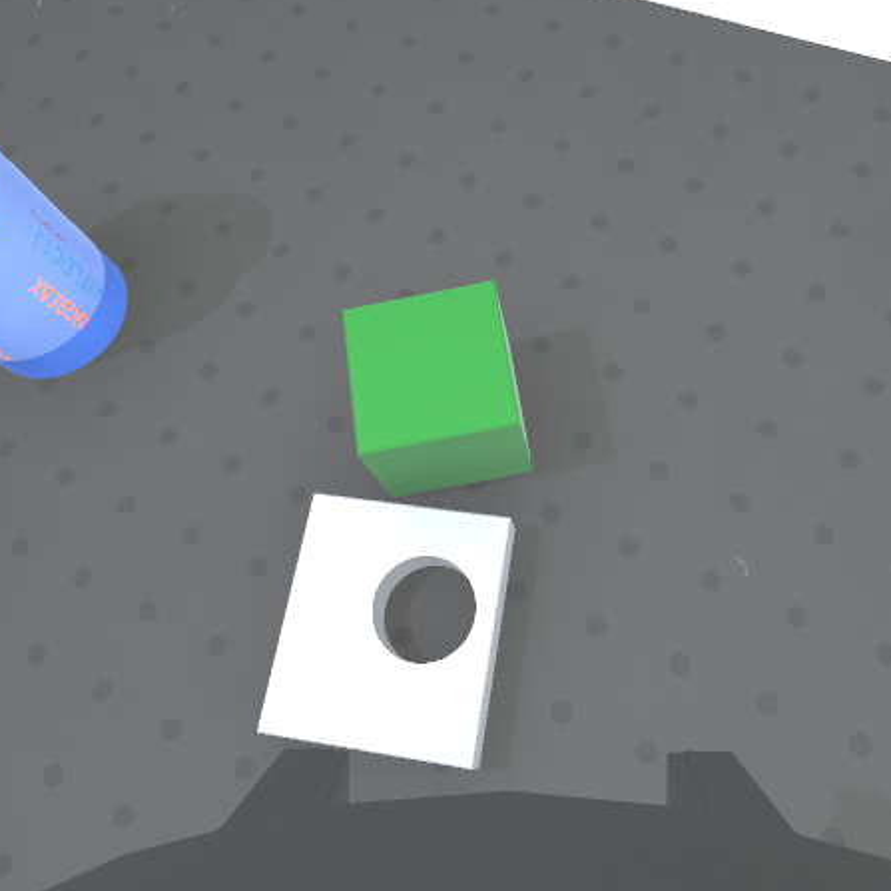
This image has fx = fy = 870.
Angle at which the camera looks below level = 69°
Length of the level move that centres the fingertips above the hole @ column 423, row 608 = 5.3 cm
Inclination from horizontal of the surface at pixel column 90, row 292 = 90°
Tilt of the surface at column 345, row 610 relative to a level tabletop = 0°
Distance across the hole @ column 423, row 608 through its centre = 2.9 cm
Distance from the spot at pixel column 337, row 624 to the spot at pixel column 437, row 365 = 7.6 cm
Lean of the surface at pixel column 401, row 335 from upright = 90°
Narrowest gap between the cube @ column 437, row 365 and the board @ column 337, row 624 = 0.5 cm
